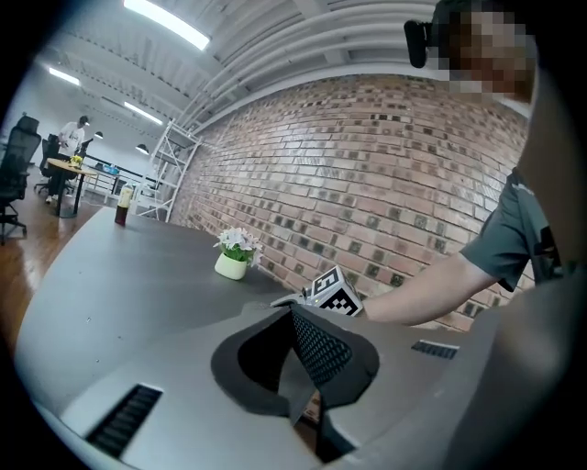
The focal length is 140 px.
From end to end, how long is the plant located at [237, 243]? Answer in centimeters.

18.6 cm.

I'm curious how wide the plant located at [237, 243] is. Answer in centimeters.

12.2 cm.

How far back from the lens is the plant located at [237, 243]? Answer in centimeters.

49.8 cm.

